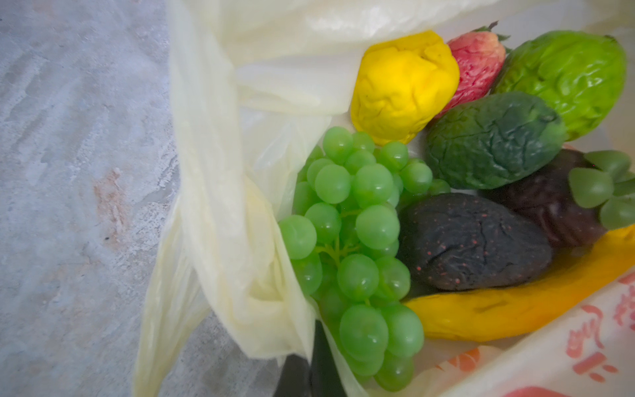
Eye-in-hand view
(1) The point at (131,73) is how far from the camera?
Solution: Roughly 19.4 centimeters
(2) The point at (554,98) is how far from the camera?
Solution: Roughly 14.0 centimeters
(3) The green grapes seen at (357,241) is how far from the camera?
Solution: Roughly 11.0 centimeters
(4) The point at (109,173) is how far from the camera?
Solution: Roughly 16.5 centimeters
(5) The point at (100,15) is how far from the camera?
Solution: Roughly 21.4 centimeters
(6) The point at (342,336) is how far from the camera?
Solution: Roughly 9.0 centimeters
